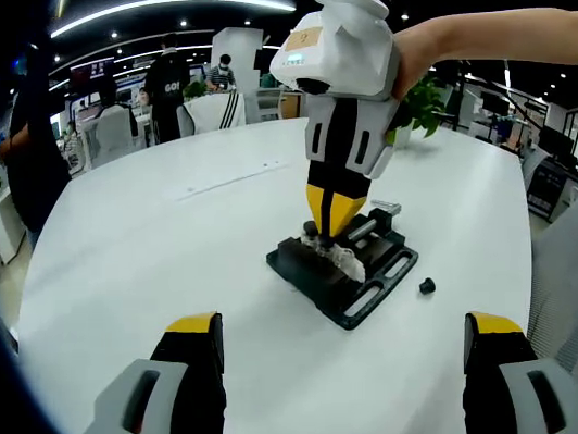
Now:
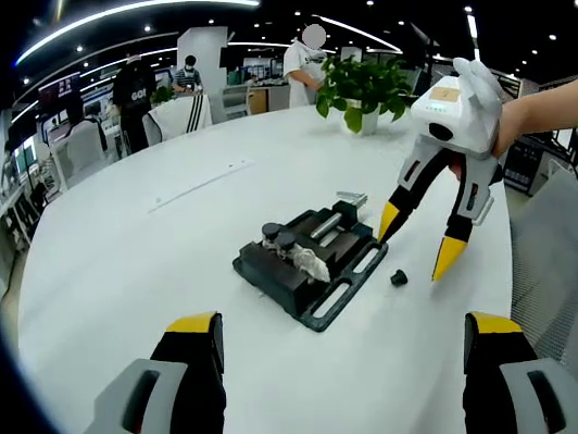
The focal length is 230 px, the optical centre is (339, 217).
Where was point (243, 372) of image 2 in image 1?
[268, 363]
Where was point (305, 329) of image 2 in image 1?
[335, 326]
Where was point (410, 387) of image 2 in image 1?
[430, 390]
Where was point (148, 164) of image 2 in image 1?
[178, 155]
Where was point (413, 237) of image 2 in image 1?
[441, 250]
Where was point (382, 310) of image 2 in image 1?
[410, 315]
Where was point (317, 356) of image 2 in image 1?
[344, 353]
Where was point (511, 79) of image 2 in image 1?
[539, 103]
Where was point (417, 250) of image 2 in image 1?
[444, 261]
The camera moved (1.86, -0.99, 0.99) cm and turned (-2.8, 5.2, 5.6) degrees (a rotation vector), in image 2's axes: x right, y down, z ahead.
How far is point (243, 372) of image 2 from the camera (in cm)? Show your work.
Match in image 1: (268, 363)
Lens distortion: too large to triangulate
Depth by eye: about 15.0 cm
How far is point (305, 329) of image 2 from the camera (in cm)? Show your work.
Match in image 1: (335, 326)
Lens distortion: too large to triangulate
Depth by eye: about 19.5 cm
